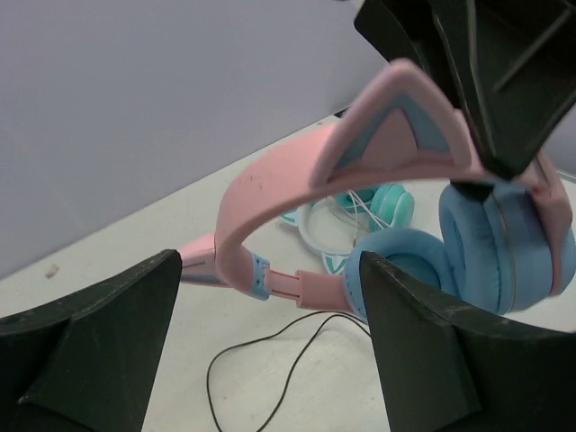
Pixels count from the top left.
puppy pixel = not found
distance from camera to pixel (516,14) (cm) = 14.2
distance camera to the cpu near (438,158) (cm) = not in view
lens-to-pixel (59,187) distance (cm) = 64.2
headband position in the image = (252,184)
